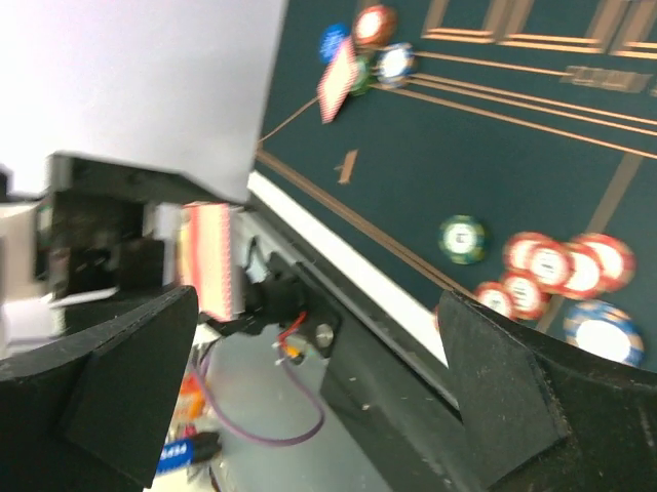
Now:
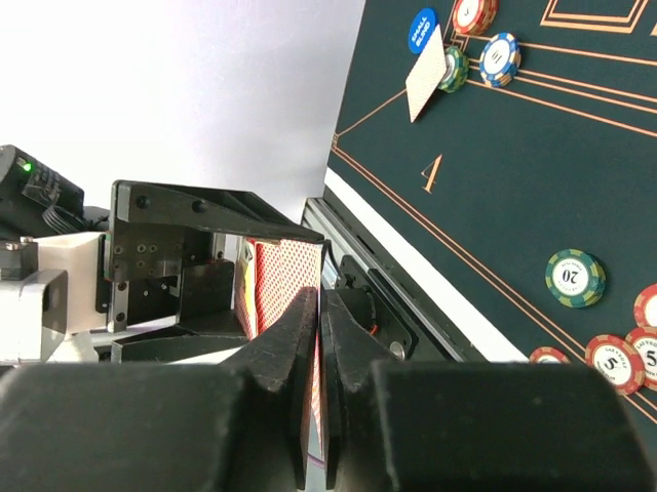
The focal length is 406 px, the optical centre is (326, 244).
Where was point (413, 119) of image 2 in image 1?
[327, 121]
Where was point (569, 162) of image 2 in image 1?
[454, 146]
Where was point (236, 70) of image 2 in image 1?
[157, 75]
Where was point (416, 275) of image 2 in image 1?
[336, 260]
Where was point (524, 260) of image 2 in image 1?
[425, 232]
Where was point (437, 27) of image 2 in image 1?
[344, 40]
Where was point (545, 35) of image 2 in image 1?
[429, 45]
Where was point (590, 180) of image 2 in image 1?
[470, 159]
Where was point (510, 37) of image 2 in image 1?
[407, 46]
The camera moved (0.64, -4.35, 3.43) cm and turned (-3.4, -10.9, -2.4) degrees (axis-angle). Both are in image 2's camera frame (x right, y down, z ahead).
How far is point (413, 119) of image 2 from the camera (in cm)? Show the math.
In image 1: (327, 121)
Lens distortion: small
Without the rotation = (327, 121) rotated by (3.4, 10.9, 2.4) degrees = (412, 93)
Parallax in y = 93 - 119 = -26 px
Pixels from centre = 93 - 244 = -151 px
Depth = (focal length * move down - pixels from centre * move ahead) / parallax = (406 * (-4.35) - (-151) * 3.43) / (-26) = (-1766.1 - (-517.93)) / (-26) = -1248.17 / (-26) = 48.0 cm
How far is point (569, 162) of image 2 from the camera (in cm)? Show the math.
In image 1: (454, 146)
Lens distortion: small
Without the rotation = (454, 146) rotated by (3.4, 10.9, 2.4) degrees = (554, 118)
Parallax in y = 118 - 162 = -44 px
Pixels from centre = 118 - 244 = -126 px
Depth = (focal length * move down - pixels from centre * move ahead) / parallax = (406 * (-4.35) - (-126) * 3.43) / (-44) = (-1766.1 - (-432.18)) / (-44) = -1333.92 / (-44) = 30.3 cm
